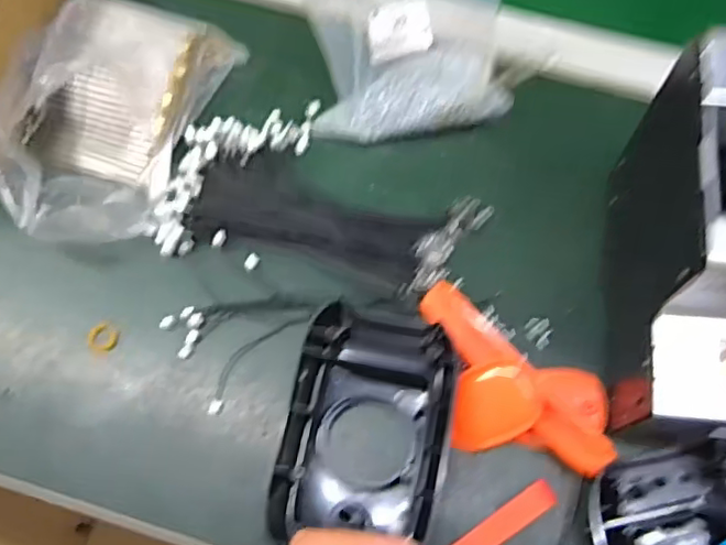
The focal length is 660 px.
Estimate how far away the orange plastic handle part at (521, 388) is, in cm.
41.0
